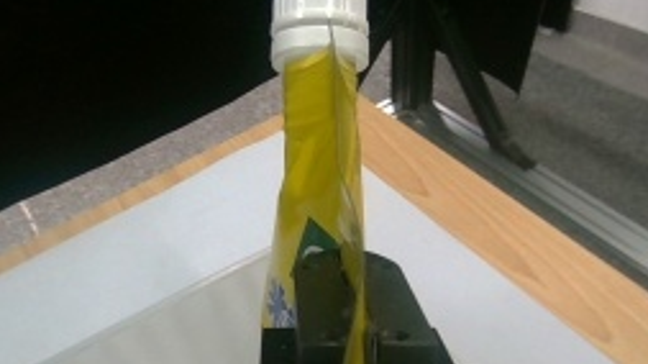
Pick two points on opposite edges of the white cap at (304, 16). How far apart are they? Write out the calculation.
Real span ~ 2.0 cm
Endpoints: (272, 16), (364, 16)
Span in pixels = 364 - 272 = 92 px
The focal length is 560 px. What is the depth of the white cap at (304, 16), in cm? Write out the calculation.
Depth = focal length * real span / span in pixels = 560 * 2.0 / 92 = 12.2 cm
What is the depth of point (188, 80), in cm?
125.4
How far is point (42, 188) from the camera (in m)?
1.23
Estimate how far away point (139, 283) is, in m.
0.34
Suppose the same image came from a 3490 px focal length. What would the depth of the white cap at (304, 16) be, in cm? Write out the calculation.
Depth = focal length * real span / span in pixels = 3490 * 2.0 / 92 = 75.9 cm
